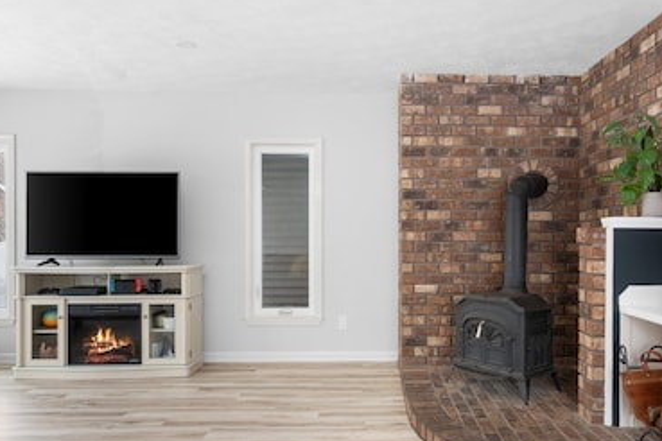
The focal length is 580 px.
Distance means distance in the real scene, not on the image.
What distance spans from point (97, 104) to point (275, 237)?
1.86 m

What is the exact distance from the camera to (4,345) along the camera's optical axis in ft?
17.2

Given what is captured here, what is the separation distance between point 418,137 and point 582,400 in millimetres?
2275

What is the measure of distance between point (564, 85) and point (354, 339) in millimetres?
2682

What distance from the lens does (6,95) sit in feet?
17.5

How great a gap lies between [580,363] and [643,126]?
139 cm

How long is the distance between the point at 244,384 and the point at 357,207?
1.70m

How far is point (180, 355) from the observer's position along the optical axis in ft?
15.2

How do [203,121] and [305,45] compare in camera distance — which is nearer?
[305,45]

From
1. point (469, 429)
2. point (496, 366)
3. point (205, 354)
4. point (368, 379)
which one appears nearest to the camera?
point (469, 429)

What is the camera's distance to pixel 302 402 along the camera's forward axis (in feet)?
12.3

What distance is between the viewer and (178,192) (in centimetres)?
501

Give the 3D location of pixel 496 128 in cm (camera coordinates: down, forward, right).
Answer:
(-71, 434, 128)

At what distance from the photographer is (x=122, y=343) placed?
4.79 metres

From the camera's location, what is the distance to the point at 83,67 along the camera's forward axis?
178 inches

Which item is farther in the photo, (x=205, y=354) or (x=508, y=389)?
(x=205, y=354)

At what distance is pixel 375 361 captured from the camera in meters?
4.86

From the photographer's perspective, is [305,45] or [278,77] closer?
[305,45]

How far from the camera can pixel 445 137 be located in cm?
437

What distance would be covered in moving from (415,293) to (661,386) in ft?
6.97

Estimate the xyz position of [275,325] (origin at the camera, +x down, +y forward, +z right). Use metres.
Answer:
(0.91, 5.01, -0.46)

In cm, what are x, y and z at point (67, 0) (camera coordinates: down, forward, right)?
(-115, 330, -136)

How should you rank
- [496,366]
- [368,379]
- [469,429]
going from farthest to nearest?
[368,379]
[496,366]
[469,429]
